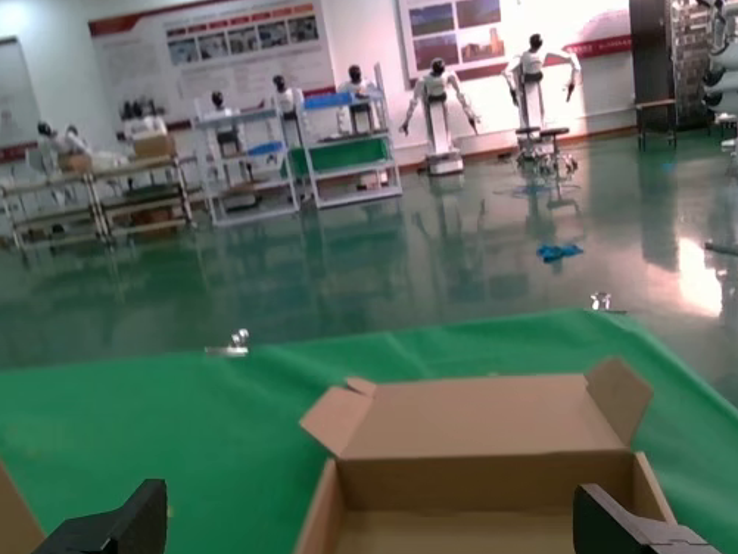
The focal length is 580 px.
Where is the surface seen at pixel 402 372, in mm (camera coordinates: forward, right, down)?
(723, 41, 118)

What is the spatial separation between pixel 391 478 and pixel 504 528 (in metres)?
0.095

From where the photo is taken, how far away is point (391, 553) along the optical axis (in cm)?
43.9

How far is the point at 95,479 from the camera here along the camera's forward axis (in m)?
0.584

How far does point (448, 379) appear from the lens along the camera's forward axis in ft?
2.214

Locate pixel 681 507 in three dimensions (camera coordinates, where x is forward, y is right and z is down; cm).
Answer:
(44.2, 23.4, 17.3)

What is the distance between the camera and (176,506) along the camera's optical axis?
20.77 inches

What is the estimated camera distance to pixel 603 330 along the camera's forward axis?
0.750 meters

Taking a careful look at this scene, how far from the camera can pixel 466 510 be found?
476 mm

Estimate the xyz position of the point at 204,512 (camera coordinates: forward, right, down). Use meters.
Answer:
(0.516, -0.148, 0.210)

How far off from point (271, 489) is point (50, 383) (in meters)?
0.497

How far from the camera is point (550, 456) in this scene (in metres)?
0.461

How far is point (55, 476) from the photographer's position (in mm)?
599

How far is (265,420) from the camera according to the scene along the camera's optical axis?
0.656 m
